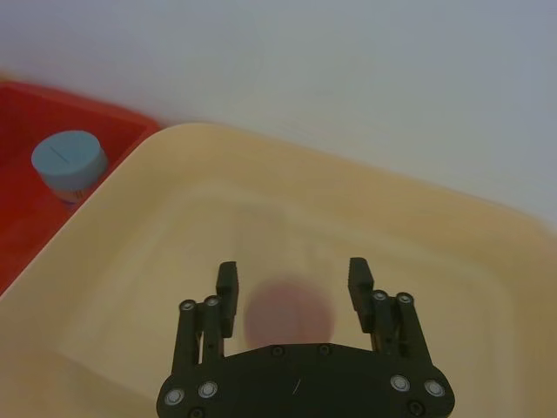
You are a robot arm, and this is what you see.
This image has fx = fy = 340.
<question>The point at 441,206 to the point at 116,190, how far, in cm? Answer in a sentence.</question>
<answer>The estimated distance from the point at 116,190 to the point at 441,206 is 26.3 centimetres.</answer>
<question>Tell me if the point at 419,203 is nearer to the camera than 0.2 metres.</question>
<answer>Nope</answer>
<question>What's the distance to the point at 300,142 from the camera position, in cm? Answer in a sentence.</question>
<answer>The point at 300,142 appears at a camera distance of 29.5 centimetres.</answer>
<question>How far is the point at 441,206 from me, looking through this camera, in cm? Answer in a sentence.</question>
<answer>In this image, the depth of the point at 441,206 is roughly 28.4 centimetres.</answer>
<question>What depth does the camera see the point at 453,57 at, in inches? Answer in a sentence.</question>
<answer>The depth of the point at 453,57 is 8.0 inches.</answer>
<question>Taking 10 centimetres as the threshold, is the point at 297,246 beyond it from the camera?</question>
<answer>Yep</answer>
